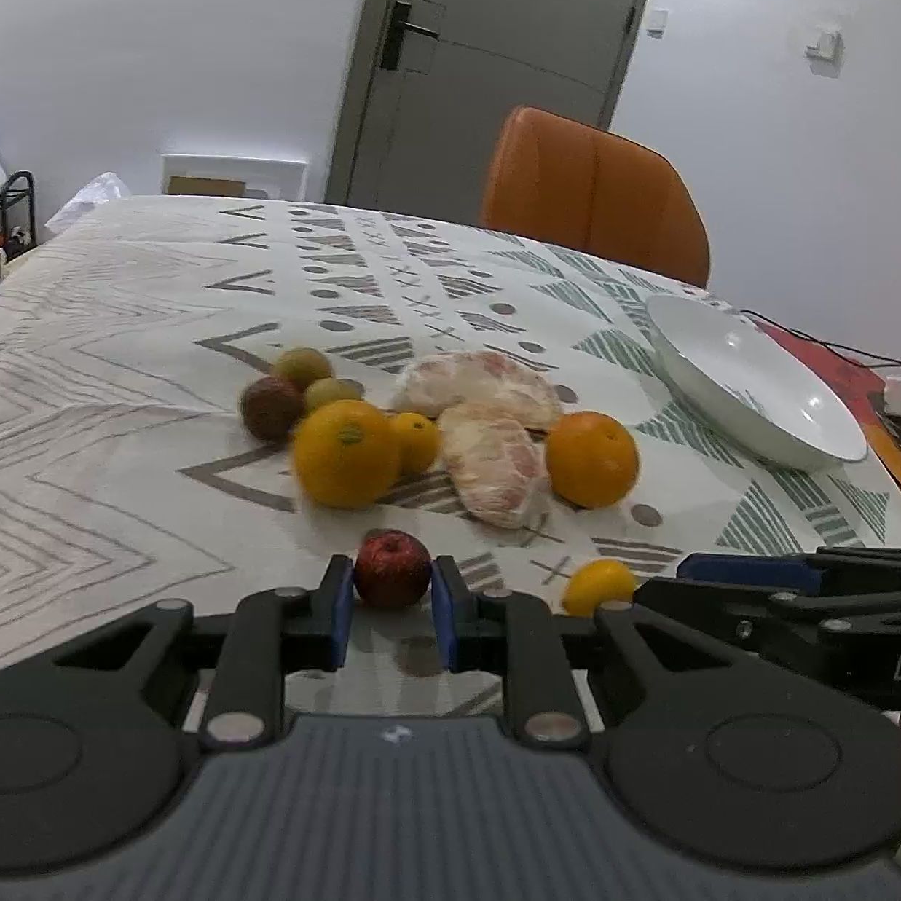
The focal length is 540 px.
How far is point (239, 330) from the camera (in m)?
0.268
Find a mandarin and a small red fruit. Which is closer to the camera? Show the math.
Mandarin: at (414, 441), depth: about 21.1 cm
Small red fruit: at (394, 567), depth: about 14.7 cm
Depths: 14.7 < 21.1
Closer to the camera: small red fruit
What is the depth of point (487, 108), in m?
1.483
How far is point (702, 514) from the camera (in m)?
0.240
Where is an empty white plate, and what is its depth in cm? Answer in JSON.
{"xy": [760, 383], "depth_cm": 38.6}
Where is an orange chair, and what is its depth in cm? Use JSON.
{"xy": [592, 189], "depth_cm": 79.8}
